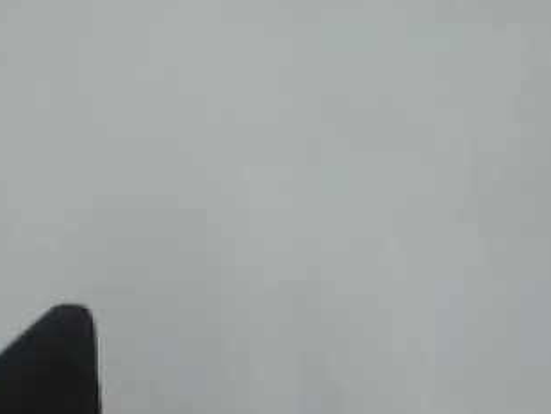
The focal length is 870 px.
Looking through the camera, pixel x=157, y=115 is about 49 cm away.
Looking at pixel x=154, y=9 and pixel x=197, y=261, the camera sits closer to pixel x=197, y=261.
The estimated depth of pixel x=507, y=97 from the camera is 47 cm.
